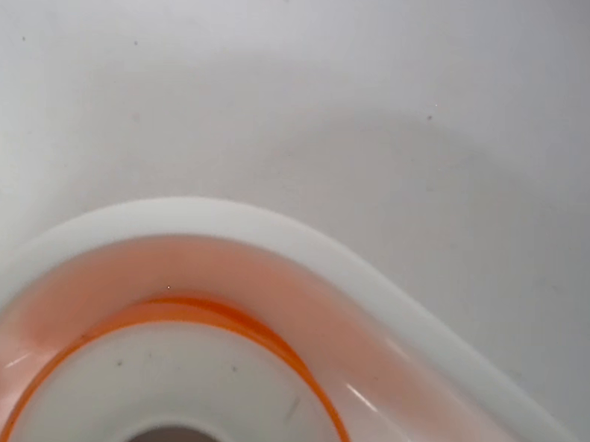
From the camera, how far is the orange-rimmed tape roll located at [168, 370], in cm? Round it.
9 centimeters
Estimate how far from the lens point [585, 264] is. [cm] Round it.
16 centimeters
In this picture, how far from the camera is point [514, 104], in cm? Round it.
16 centimeters
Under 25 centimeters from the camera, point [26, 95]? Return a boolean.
True
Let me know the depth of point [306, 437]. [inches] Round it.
4 inches
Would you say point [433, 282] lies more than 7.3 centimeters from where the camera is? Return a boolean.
True
